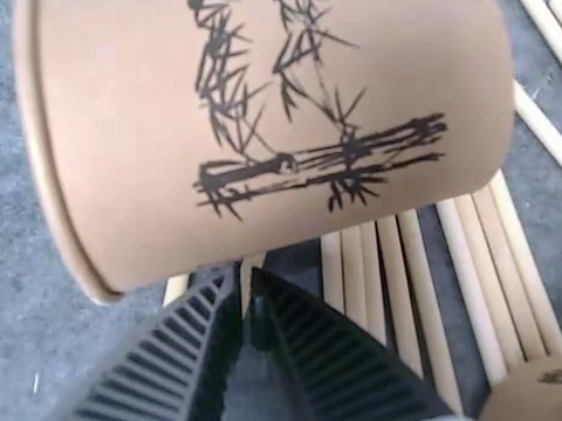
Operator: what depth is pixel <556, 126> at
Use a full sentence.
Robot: In this image, the depth of pixel <556, 126> is roughly 16.9 cm.
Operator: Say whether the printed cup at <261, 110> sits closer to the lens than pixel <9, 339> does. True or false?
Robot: true
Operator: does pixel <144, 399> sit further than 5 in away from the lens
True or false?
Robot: false
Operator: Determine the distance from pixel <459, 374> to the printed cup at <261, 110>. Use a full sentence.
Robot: Pixel <459, 374> and the printed cup at <261, 110> are 10.8 cm apart.
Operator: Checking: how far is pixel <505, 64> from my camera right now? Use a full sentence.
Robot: The camera is separated from pixel <505, 64> by 8.8 cm.
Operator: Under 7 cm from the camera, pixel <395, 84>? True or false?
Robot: false
